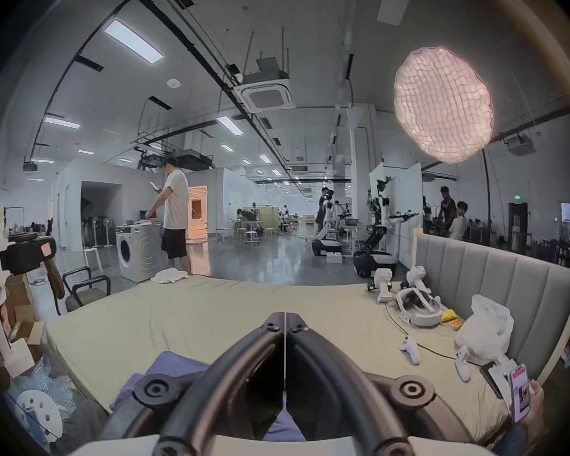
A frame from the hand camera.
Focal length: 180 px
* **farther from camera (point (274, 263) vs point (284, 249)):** Point (284, 249)
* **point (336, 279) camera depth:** 2.7 meters
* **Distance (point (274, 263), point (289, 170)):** 5.4 meters
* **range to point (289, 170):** 8.0 meters
